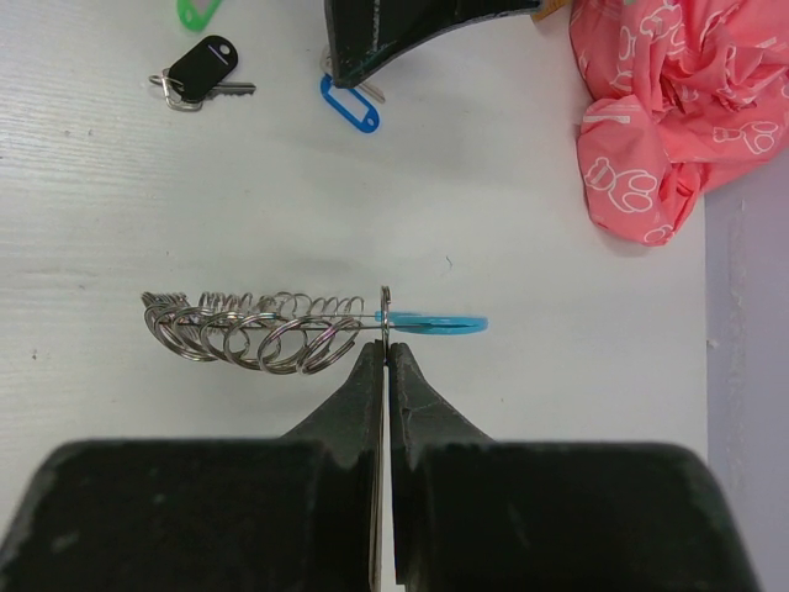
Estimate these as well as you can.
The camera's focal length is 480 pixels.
**Checking alignment with the pink bag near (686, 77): does the arm go left or right?**
right

**How much more forward travel do the fingers need to be level with the pink bag?**
340 millimetres

